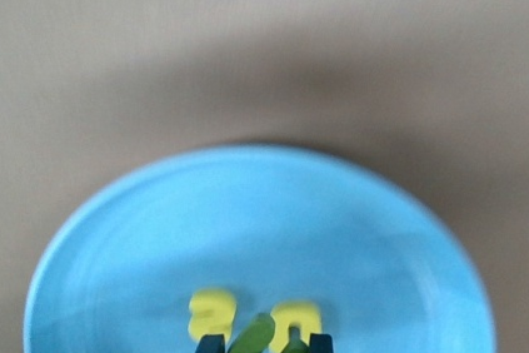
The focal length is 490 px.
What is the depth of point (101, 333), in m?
0.22
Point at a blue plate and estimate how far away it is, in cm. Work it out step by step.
Location: (270, 223)
Endpoints: (33, 279), (482, 285)
Size in pixels = √((482 - 33)² + (285 - 279)²) = 449 px
True size ≈ 17.8 cm
Distance = focal length · true size / size in pixels = 490 · 17.8 / 449 = 19.4 cm
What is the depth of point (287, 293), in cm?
21.2
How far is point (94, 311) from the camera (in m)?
0.21
